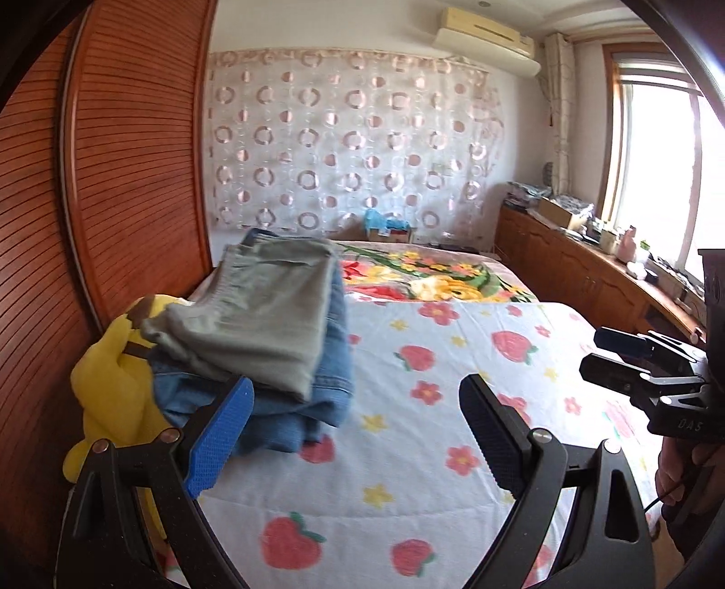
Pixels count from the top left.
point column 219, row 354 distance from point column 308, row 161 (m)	1.8
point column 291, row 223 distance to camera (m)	1.9
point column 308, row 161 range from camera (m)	1.7
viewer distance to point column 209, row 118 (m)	1.4
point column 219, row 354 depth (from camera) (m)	0.2
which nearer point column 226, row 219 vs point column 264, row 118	point column 264, row 118
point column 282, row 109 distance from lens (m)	1.4
